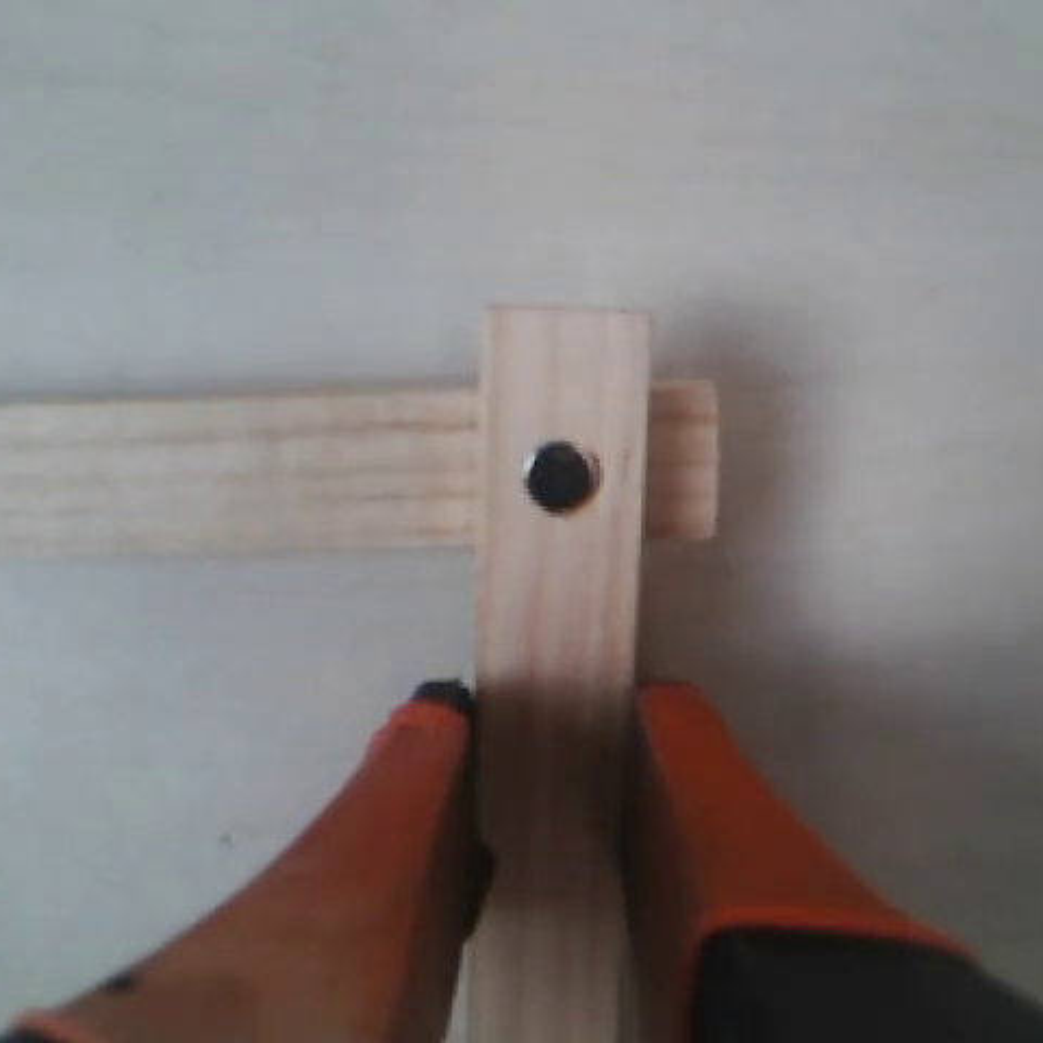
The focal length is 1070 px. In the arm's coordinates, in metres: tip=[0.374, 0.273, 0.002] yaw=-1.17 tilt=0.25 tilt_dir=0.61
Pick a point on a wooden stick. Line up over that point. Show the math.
Wooden stick: pixel (559, 568)
Going straight down, the gripper lands at: (557, 759)
Offset right in the image ≈ 0.000 m
Offset up in the image ≈ 0.023 m
Image right, in the arm's axes = (cos(yaw), sin(yaw)) = (cos(-1.17), sin(-1.17)) = (0.390, -0.921)
Image up, in the arm's axes = (-sin(yaw), cos(yaw)) = (0.921, 0.390)
Move = offset right * image right + offset up * image up = 0.000 * (0.390, -0.921) + 0.023 * (0.921, 0.390) = (0.021, 0.009) m
New position = tip + move = (0.374, 0.273) + (0.021, 0.009) = (0.395, 0.282) m
Distance to move = sqrt(0.021^2 + 0.009^2) = 0.023 m
Lined up before the move (within 0.02 m)? 0.023 >= 0.02, so no
